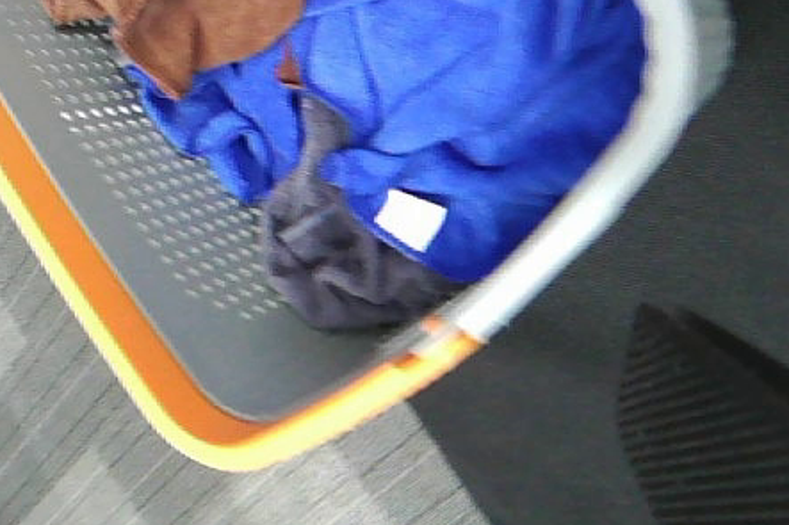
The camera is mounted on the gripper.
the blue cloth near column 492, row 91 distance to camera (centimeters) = 38
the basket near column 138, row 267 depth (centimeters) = 40
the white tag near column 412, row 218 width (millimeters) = 29
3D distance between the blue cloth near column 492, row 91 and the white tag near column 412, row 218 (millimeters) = 71
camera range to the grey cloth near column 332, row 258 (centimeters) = 44
